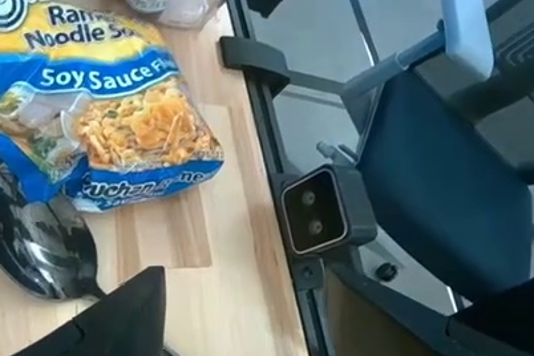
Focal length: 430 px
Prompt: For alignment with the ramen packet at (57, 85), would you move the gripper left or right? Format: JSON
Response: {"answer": "left"}

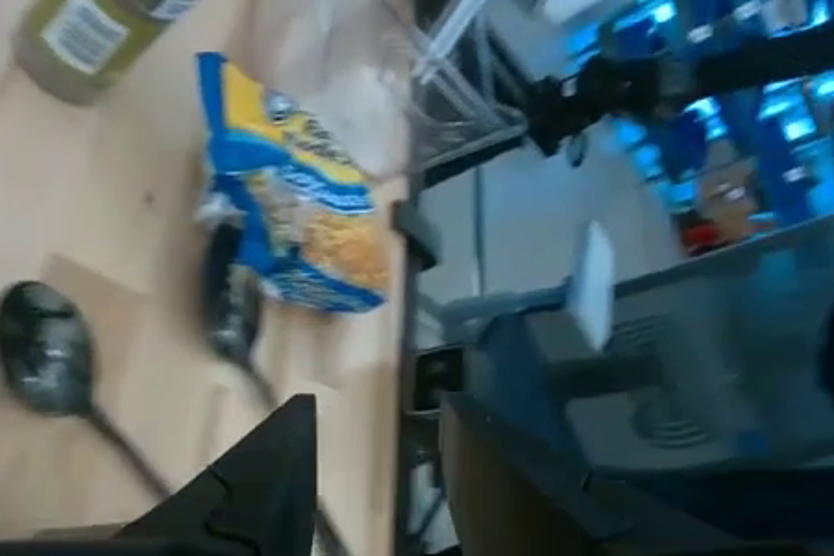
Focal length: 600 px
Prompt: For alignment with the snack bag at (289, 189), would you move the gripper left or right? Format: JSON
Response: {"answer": "left"}

